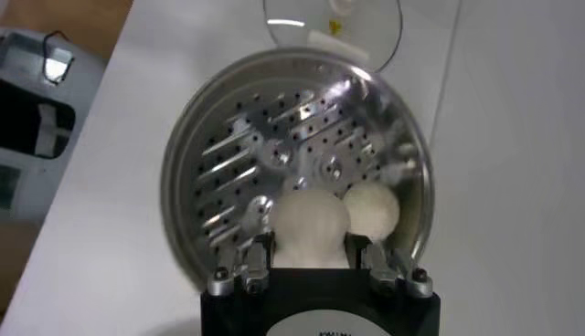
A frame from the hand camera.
Comparing the perforated tray at (274, 128) and pixel (173, 86), the smaller distance from the camera belongs to the perforated tray at (274, 128).
When pixel (20, 262) and pixel (153, 71) are compared by camera distance, the farther is pixel (20, 262).
The depth of pixel (310, 26) is 0.57 m.
Pixel (419, 233) lies at roughly 0.35 m from the camera.
